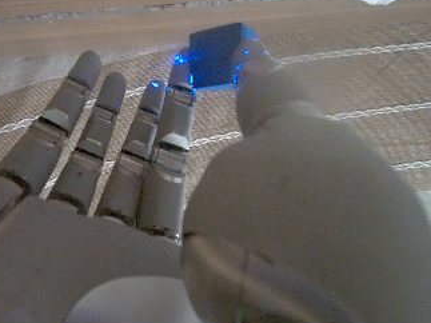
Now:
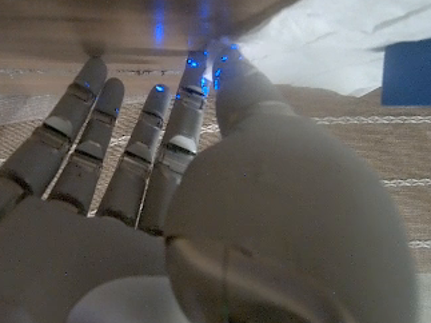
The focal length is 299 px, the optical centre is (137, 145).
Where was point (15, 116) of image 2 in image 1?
[36, 77]
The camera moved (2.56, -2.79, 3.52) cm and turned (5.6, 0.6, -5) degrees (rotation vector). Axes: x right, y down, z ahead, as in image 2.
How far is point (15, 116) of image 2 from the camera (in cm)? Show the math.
Match in image 1: (36, 77)
Lens distortion: small, but non-square pixels can throw off triangulation
Depth ≈ 46.0 cm
